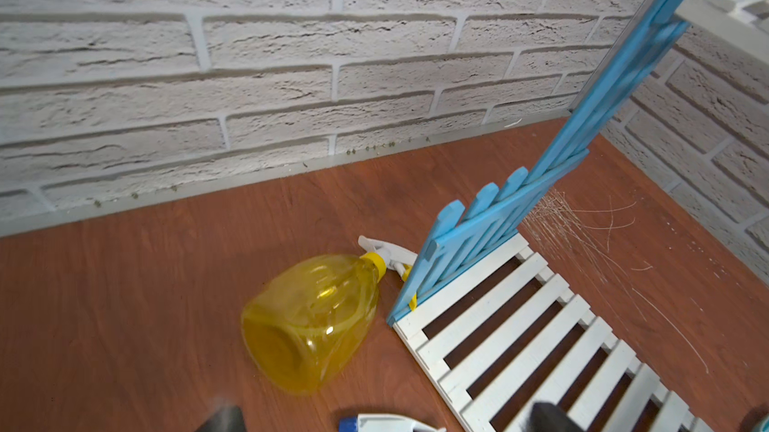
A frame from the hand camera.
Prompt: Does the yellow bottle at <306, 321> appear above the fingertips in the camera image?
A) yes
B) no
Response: A) yes

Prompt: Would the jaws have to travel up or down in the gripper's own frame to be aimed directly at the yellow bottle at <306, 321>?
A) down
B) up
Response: A) down

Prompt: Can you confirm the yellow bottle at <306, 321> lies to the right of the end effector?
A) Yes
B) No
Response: B) No

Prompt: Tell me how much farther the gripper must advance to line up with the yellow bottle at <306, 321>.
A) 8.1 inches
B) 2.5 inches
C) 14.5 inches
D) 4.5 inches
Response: D) 4.5 inches

